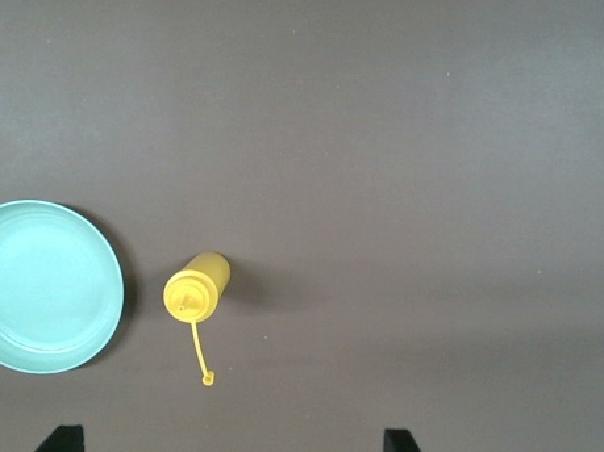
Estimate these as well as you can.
Input: Camera-to-surface at 479,100 range? I need it in metres. Answer in JSON.
Output: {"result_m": 0.57}
Input: Where along the depth axis is the surface at 373,293, counting from the camera? I need it in metres. Answer in JSON.
Output: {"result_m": 0.58}
Input: Is the surface at 449,58 in excess of 0.3 m from the lens? Answer in JSON.
Output: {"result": true}
Input: How far away from the viewer does the surface at 238,29 sit? I need it in metres. Answer in JSON.
Output: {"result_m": 0.55}
